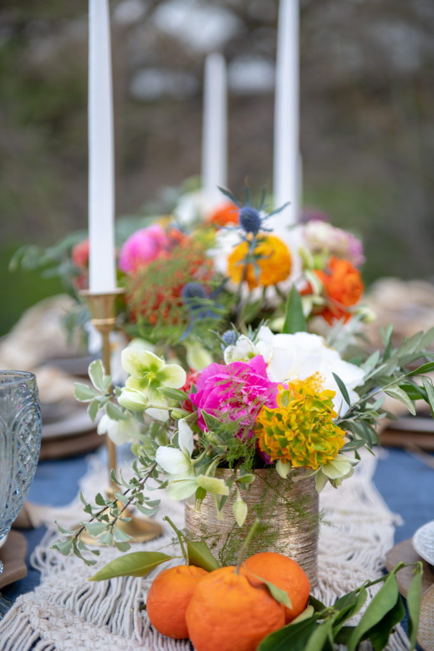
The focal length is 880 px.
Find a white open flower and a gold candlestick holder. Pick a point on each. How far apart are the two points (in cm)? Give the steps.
White open flower: pixel (308, 363), depth ≈ 60.1 cm
Gold candlestick holder: pixel (105, 328), depth ≈ 74.0 cm
Offset across the image ≈ 15.8 cm
Depth offset = 74.0 - 60.1 = 13.9 cm
Straight-line distance = sqrt(offset across the image^2 + depth offset^2) = sqrt(15.8^2 + 13.9^2) = 21.0 cm
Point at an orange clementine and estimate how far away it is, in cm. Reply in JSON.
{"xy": [172, 599], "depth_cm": 54.9}
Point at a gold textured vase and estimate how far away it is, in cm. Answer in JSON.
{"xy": [272, 514], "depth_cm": 59.6}
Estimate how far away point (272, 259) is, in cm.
75.2
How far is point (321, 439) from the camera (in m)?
0.560
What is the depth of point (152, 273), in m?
0.800
